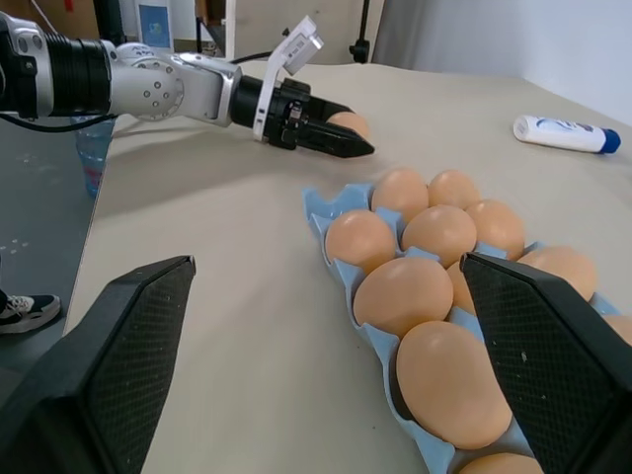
What is the depth value of the spot at (x=322, y=391)?
About 0.200 m
Please tell me the depth of the spot at (x=330, y=434) as seen from the camera.
About 0.183 m
Please tell me whether the spot at (x=223, y=116) or the spot at (x=142, y=208) is farther from the camera.
The spot at (x=223, y=116)
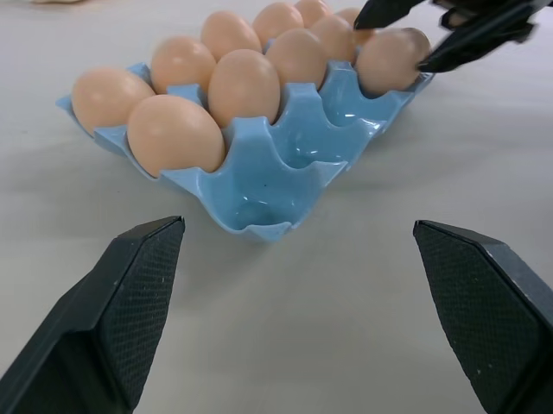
What is the depth value of the spot at (x=307, y=59)?
About 0.184 m
Please tell me the depth of the spot at (x=144, y=172) as seen from the camera.
About 0.152 m
Please tell me whether the spot at (x=524, y=344) or the spot at (x=378, y=101) is farther from the camera.
The spot at (x=378, y=101)
